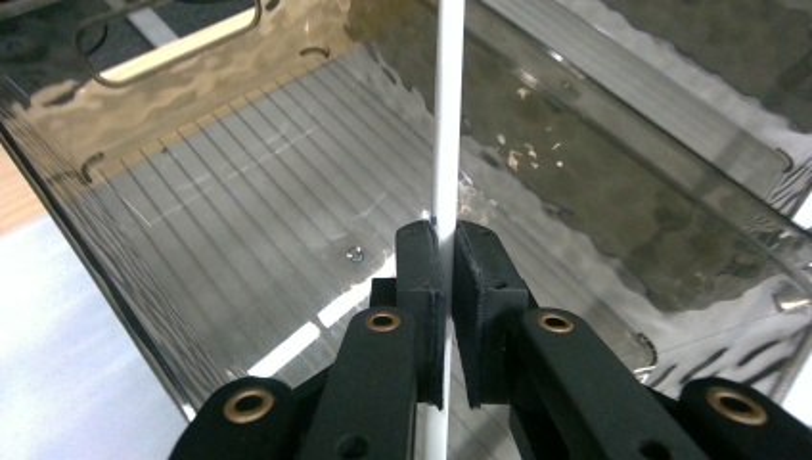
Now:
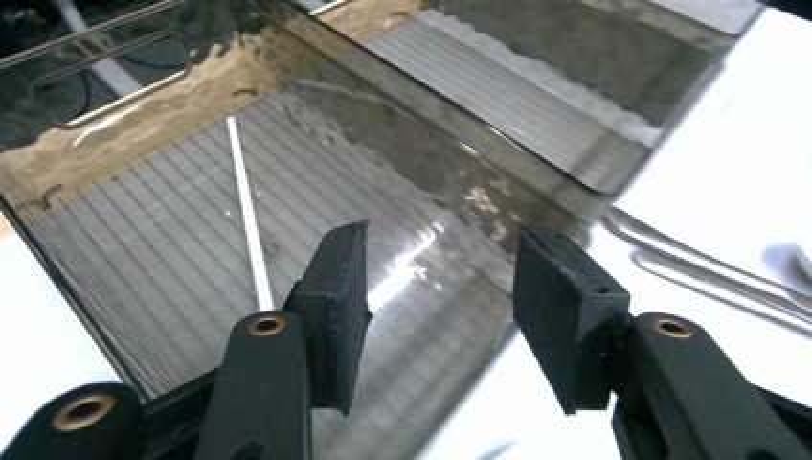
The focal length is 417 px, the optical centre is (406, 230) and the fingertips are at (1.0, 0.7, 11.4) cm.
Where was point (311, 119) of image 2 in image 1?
[399, 93]
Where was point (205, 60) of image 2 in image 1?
[275, 7]
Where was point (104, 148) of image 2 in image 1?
[152, 111]
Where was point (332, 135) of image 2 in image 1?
[422, 114]
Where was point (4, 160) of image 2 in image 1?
[36, 120]
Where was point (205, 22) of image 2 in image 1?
out of view
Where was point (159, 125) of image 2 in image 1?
[216, 86]
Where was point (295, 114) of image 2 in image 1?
[379, 83]
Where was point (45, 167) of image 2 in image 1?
[83, 131]
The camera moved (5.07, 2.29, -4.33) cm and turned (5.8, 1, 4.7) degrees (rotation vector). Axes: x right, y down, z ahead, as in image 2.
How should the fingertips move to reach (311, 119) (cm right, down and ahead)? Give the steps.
In image 1: (399, 93)
Lens distortion: small
Without the rotation = (399, 93) rotated by (-5.8, -1, -4.7) degrees = (383, 140)
Shift in x = 383 - 311 = 72 px
Pixels from centre = 383 - 406 = -23 px
Depth = (focal length · move right - pixels from centre · move ahead) / shift = (417 · 5.07 - (-23) · (-4.33)) / 72 = (2114.19 - 99.59) / 72 = 2014.6 / 72 = 28.0 cm
Right of the camera = (x - centre x) · depth / focal length = (311 - 406) · 28.0 / 417 = -6.4 cm
Down from the camera = (y - centre y) · depth / focal length = (119 - 230) · 28.0 / 417 = -7.5 cm
From the fingertips = (right, down, depth) - fingertips = (-6.4, -7.5, 28.0) - (1.0, 0.7, 11.4) = (-7.4, -8.2, 16.6) cm
Between the fingers? no
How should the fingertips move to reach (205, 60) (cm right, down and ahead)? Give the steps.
In image 1: (275, 7)
Lens distortion: small
Without the rotation = (275, 7) rotated by (-5.8, -1, -4.7) degrees = (258, 69)
Shift in x = 258 - 205 = 53 px
Pixels from centre = 258 - 406 = -148 px
Depth = (focal length · move right - pixels from centre · move ahead) / shift = (417 · 5.07 - (-148) · (-4.33)) / 53 = (2114.19 - 640.84) / 53 = 1473.35 / 53 = 27.8 cm
Right of the camera = (x - centre x) · depth / focal length = (205 - 406) · 27.8 / 417 = -13.4 cm
Down from the camera = (y - centre y) · depth / focal length = (60 - 230) · 27.8 / 417 = -11.3 cm
From the fingertips = (right, down, depth) - fingertips = (-13.4, -11.3, 27.8) - (1.0, 0.7, 11.4) = (-14.4, -12.0, 16.4) cm
Between the fingers? no
